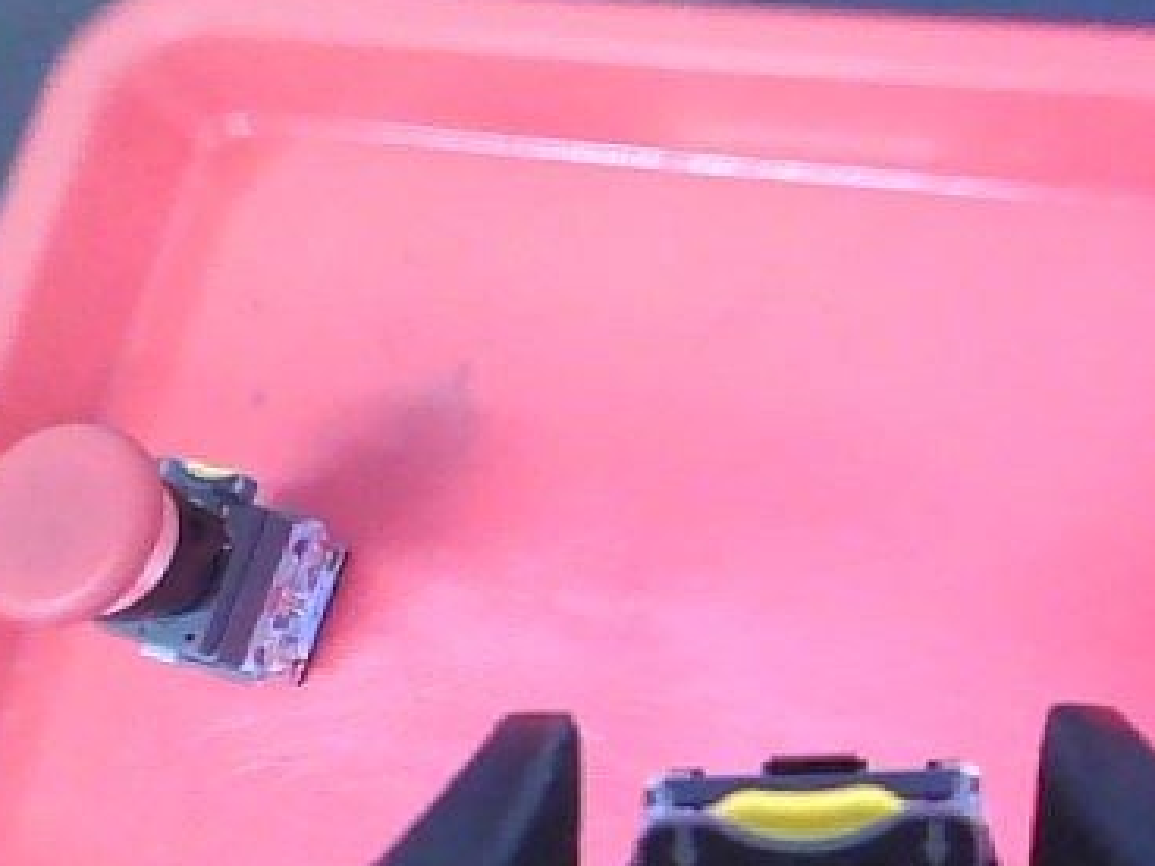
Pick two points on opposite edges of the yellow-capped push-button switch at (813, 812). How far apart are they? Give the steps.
Actual span ≈ 1.3 cm
Edges: (723, 816), (902, 810)
Apparent span = √((902 − 723)² + (816 − 810)²) = 179 px
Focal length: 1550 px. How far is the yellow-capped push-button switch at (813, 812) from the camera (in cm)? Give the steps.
Distance = focal length × actual span / apparent span = 1550 × 1.3 / 179 = 11.3 cm
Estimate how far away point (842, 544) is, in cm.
33.3
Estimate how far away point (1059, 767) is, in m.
0.11
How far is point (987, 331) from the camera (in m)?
0.34
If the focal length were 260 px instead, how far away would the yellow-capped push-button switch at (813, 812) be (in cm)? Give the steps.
Distance = focal length × actual span / apparent span = 260 × 1.3 / 179 = 1.9 cm
